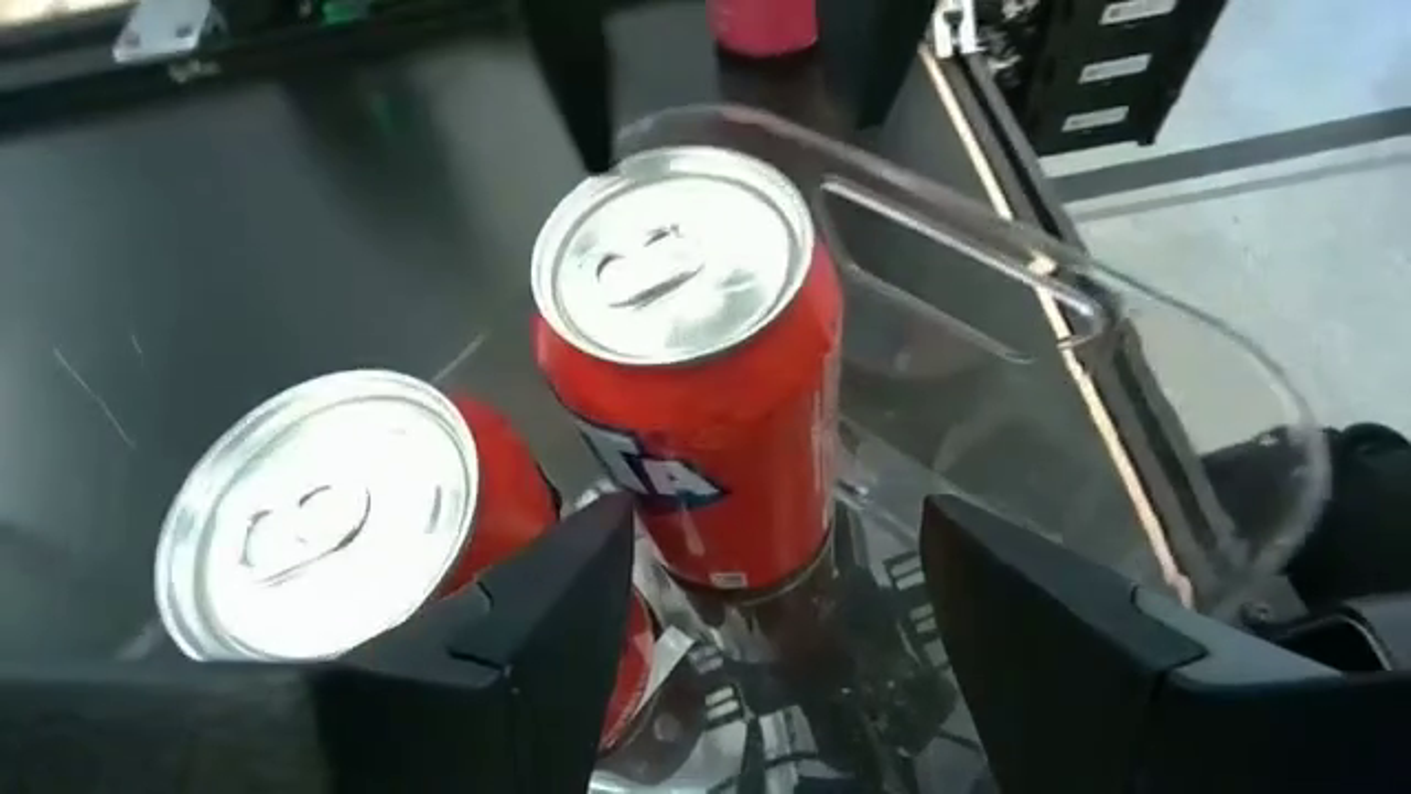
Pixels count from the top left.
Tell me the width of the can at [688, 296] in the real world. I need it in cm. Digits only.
5.4
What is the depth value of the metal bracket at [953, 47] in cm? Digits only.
34.8
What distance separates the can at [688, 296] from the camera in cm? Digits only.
12.1
